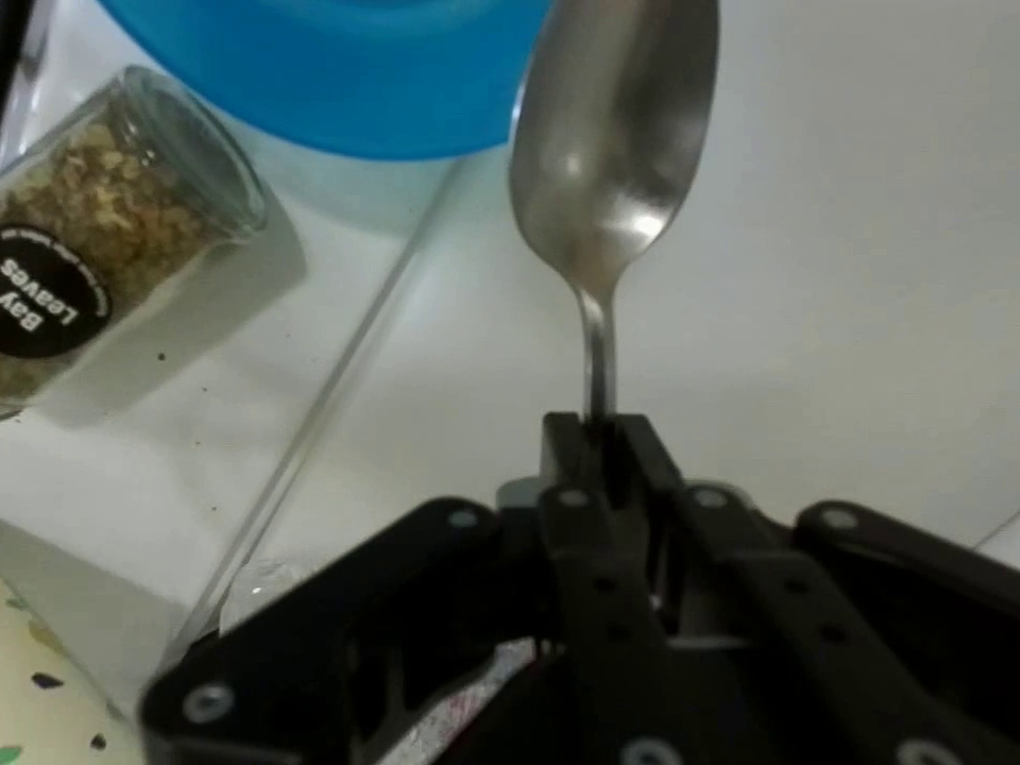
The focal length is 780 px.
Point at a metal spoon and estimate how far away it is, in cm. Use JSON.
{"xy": [615, 139], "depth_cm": 15.8}
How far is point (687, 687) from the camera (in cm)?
7.9
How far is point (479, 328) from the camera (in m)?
0.246
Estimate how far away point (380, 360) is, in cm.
24.6
